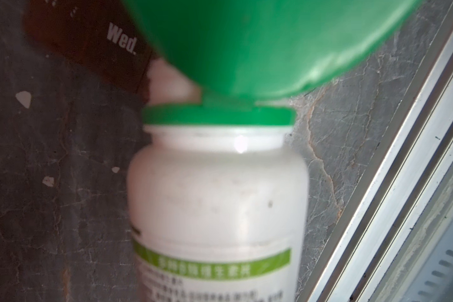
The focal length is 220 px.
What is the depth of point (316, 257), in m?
0.182
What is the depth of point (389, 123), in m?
0.159
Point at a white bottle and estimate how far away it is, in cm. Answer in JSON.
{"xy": [217, 180], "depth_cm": 4.5}
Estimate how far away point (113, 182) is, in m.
0.147
